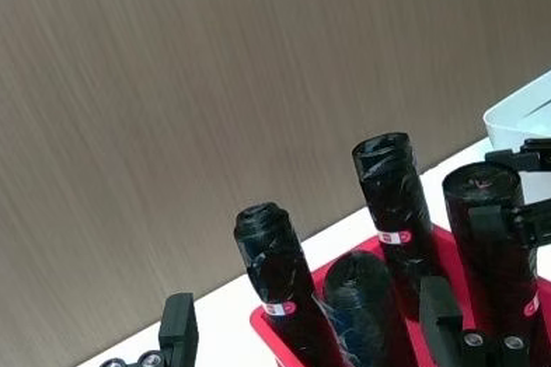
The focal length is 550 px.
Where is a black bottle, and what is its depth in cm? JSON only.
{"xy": [366, 334], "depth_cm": 28.9}
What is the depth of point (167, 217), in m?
0.573
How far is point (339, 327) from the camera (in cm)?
29.1
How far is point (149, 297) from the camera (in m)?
0.581
